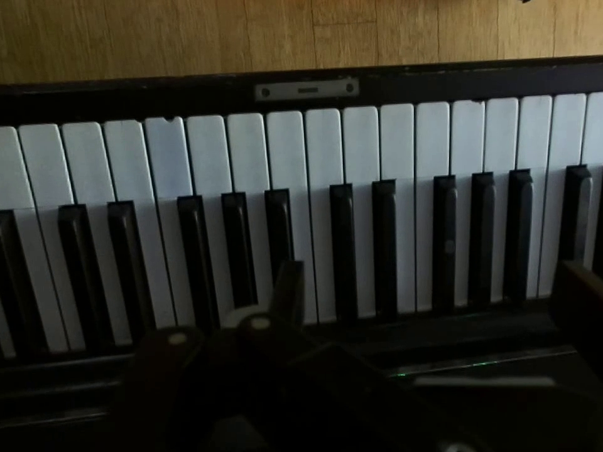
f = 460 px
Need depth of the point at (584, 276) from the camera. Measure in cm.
Looks like 13.6 cm.
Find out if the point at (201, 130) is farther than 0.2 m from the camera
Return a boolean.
True
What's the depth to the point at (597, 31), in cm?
Close to 101.0 cm.
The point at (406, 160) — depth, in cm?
29.6 cm from the camera.
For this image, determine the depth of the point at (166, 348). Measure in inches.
Looks like 4.2 in.
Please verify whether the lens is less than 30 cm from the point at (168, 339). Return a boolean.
True
